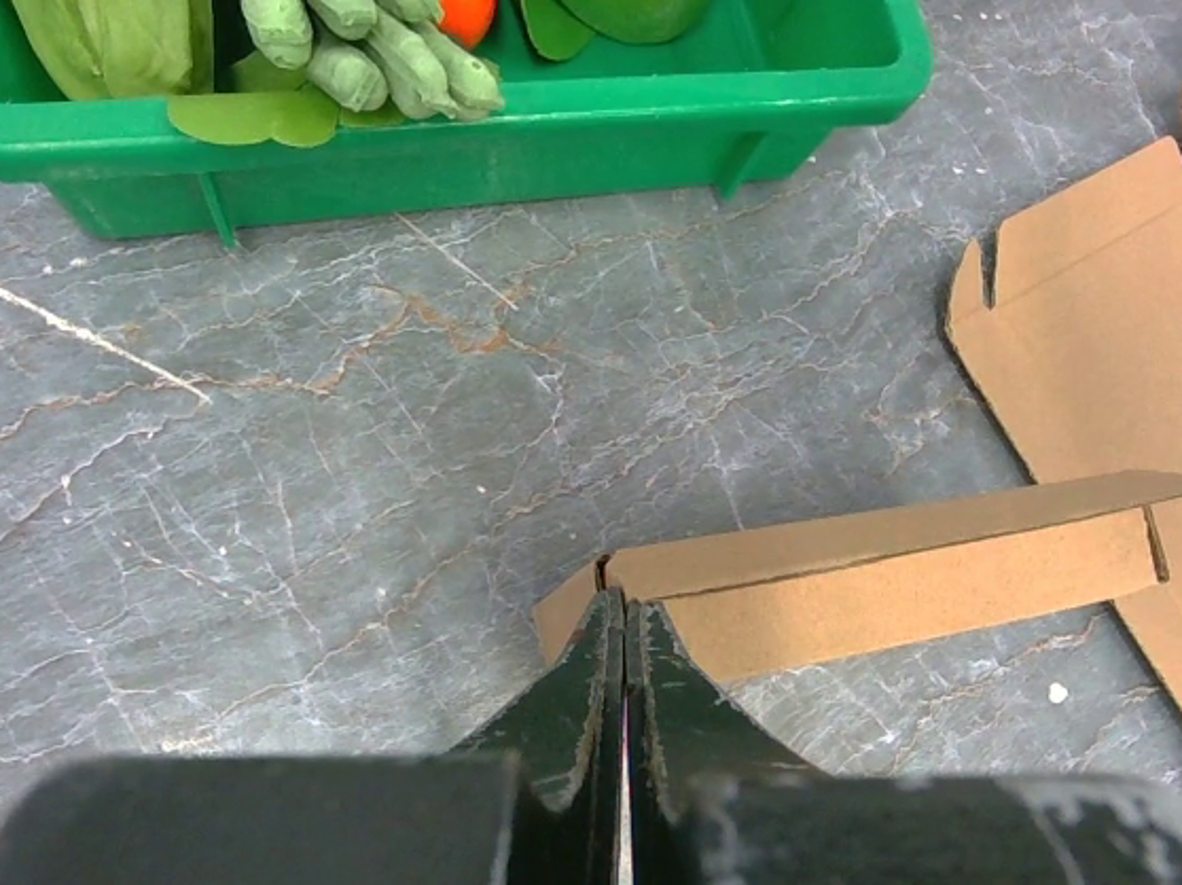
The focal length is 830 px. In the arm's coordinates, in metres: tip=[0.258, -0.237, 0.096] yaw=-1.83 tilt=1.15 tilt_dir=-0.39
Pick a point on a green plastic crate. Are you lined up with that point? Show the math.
Green plastic crate: at (721, 106)
Spot straight below the gripper: (543, 659)
Error right in the image: about 0.032 m
Error up in the image: about 0.135 m
Image right, in the arm's axes = (cos(yaw), sin(yaw)) = (cos(-1.83), sin(-1.83)) = (-0.256, -0.967)
Image up, in the arm's axes = (-sin(yaw), cos(yaw)) = (0.967, -0.256)
Move = error right * image right + error up * image up = 0.032 * (-0.256, -0.967) + 0.135 * (0.967, -0.256) = (0.122, -0.066) m
Goal = tip + move = (0.258, -0.237) + (0.122, -0.066) = (0.380, -0.303) m
Distance to move = sqrt(0.122^2 + (-0.066)^2) = 0.139 m
Lined up (within 0.02 m)? 0.139 >= 0.02, so no
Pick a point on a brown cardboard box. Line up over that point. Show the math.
Brown cardboard box: at (1136, 337)
Spot straight below the gripper: (543, 659)
Error right in the image: about 0.224 m
Error up in the image: about 0.123 m
Image right, in the arm's axes = (cos(yaw), sin(yaw)) = (cos(-1.83), sin(-1.83)) = (-0.256, -0.967)
Image up, in the arm's axes = (-sin(yaw), cos(yaw)) = (0.967, -0.256)
Move = error right * image right + error up * image up = 0.224 * (-0.256, -0.967) + 0.123 * (0.967, -0.256) = (0.062, -0.248) m
Goal = tip + move = (0.258, -0.237) + (0.062, -0.248) = (0.320, -0.485) m
Distance to move = sqrt(0.062^2 + (-0.248)^2) = 0.256 m
Already lined up (within 0.02 m)? 0.256 >= 0.02, so no
